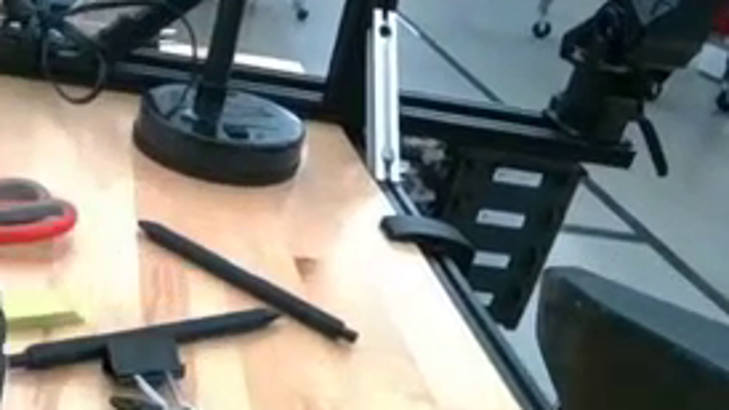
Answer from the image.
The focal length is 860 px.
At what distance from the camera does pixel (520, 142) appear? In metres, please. Around 0.805 m.
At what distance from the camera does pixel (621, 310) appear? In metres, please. Around 0.099 m.
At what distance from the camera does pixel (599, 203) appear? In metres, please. Around 3.191 m.
